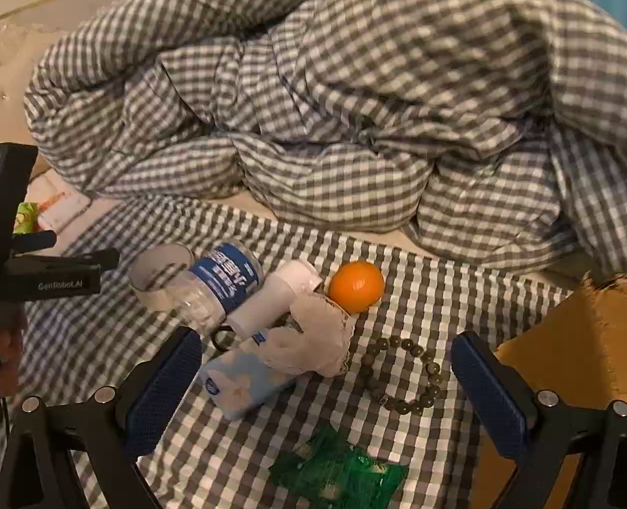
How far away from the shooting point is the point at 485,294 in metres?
0.304

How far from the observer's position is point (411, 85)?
26.3cm

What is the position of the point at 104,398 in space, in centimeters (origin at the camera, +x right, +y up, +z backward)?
(-5.9, -4.1, -6.5)

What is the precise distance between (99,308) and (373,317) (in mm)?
315

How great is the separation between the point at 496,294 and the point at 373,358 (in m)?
0.163

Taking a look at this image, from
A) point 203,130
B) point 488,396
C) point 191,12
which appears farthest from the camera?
point 203,130

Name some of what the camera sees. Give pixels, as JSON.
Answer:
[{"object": "bead bracelet", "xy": [403, 374]}]

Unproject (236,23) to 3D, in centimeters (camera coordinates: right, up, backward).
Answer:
(-11.4, 32.3, -33.6)

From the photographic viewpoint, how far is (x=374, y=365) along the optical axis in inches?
10.44

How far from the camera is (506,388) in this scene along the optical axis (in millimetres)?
72

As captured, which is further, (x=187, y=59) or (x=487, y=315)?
(x=187, y=59)

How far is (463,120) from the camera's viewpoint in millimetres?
258

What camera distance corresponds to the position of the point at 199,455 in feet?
0.648

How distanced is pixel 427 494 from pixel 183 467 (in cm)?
19.2

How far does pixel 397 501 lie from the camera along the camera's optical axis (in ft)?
0.564

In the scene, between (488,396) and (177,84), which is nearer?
(488,396)

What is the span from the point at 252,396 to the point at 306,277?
0.417 feet

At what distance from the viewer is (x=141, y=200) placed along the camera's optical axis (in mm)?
430
